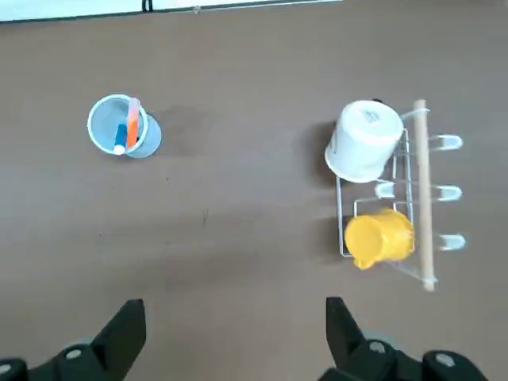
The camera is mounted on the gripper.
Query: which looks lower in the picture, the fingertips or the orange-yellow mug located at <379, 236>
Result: the fingertips
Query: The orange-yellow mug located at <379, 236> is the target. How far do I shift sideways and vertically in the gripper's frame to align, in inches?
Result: right by 6.9 in / down by 1.3 in
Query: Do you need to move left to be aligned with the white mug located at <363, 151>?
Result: no
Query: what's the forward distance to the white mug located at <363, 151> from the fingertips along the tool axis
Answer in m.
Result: approximately 0.274 m
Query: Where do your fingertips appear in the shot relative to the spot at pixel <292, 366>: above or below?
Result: above
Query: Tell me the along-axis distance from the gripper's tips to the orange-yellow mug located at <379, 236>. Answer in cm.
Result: approximately 25.3 cm
